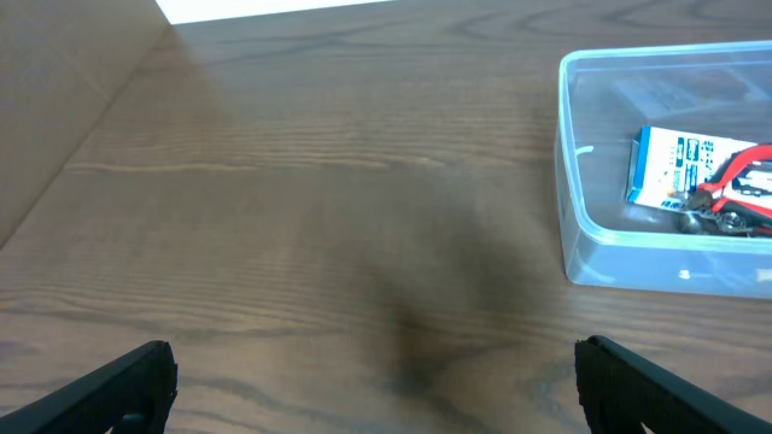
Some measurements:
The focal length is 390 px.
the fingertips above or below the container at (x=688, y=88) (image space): below
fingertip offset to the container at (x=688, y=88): right: 26.5 centimeters, up: 2.4 centimeters, forward: 28.9 centimeters
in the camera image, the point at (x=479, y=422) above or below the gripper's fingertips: below
